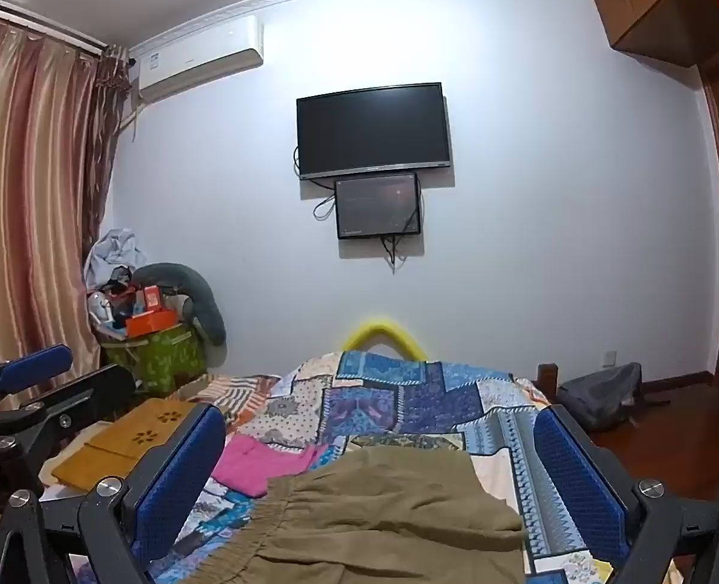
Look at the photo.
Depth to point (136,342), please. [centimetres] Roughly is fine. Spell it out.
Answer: one hundred fifty-seven centimetres
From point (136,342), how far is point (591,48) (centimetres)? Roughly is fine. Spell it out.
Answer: two hundred eighty-seven centimetres
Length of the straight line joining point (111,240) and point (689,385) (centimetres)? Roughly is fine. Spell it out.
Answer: three hundred seventy centimetres
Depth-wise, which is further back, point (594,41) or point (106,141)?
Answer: point (106,141)
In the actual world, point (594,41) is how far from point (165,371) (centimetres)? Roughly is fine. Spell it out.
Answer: two hundred ninety centimetres
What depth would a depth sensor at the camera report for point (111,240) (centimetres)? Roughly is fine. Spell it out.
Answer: one hundred eighty-nine centimetres
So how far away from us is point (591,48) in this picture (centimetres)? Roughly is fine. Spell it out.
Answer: one hundred forty-four centimetres
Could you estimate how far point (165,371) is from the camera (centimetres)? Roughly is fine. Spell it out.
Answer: one hundred sixty centimetres
